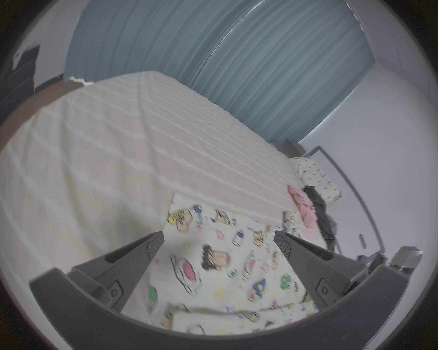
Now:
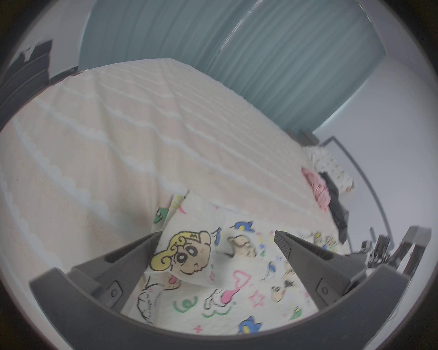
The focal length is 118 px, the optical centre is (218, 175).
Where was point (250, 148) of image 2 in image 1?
[233, 185]
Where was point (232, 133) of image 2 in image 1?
[213, 170]
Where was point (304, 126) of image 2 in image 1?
[290, 136]
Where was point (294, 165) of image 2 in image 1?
[280, 187]
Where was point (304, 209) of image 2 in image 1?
hidden
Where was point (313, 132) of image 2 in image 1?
[299, 141]
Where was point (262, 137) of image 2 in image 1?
[246, 163]
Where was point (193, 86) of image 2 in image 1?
[172, 109]
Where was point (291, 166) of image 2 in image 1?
[277, 189]
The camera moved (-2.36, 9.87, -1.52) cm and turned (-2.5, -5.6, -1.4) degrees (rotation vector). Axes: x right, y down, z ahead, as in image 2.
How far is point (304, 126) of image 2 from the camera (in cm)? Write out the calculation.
Match in image 1: (290, 136)
Lens distortion: too large to triangulate
Estimated depth ≈ 138.2 cm
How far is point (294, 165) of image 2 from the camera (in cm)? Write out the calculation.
Match in image 1: (280, 187)
Lens distortion: too large to triangulate
Estimated depth ≈ 57.3 cm
